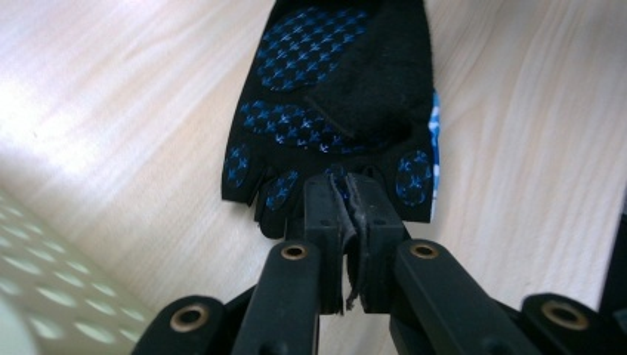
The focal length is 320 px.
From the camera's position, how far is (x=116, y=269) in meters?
0.13

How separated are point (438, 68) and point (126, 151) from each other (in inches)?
6.53

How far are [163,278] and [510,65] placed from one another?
19.1 centimetres

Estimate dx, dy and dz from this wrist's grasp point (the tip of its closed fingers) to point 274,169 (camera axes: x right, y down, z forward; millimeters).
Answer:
(-24, -9, 4)

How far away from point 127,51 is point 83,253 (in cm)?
13.2

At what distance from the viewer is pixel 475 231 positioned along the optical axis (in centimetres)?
12.3

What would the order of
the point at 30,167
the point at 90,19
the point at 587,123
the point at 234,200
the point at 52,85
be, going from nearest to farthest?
the point at 234,200
the point at 587,123
the point at 30,167
the point at 52,85
the point at 90,19

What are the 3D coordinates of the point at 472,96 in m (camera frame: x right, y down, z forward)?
(0.078, -0.039, 0.154)

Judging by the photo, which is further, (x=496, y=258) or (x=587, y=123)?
(x=587, y=123)

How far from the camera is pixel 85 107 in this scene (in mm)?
182

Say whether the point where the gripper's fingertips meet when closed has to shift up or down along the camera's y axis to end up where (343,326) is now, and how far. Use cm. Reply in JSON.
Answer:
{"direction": "down", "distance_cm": 4.6}

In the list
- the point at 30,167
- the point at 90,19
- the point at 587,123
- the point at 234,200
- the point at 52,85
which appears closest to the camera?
the point at 234,200

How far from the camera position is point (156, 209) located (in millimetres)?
144

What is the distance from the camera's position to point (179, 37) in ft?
0.67

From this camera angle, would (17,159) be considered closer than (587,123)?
No

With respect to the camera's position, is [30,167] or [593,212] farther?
[30,167]

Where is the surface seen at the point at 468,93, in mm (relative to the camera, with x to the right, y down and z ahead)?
(76, -40, 155)

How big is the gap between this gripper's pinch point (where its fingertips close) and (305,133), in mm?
26

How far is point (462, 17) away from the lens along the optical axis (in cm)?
18.2

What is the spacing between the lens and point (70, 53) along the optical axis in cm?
20.8

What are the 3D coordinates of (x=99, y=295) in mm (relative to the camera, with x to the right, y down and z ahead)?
(-67, 38, 101)

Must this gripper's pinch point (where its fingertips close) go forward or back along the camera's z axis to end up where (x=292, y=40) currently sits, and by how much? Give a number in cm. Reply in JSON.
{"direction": "forward", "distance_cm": 2.9}

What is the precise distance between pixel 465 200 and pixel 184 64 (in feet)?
0.56

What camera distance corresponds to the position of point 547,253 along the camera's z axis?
0.12m

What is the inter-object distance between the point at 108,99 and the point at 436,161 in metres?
0.18

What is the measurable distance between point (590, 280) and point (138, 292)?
6.60 inches

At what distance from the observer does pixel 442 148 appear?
14.3cm
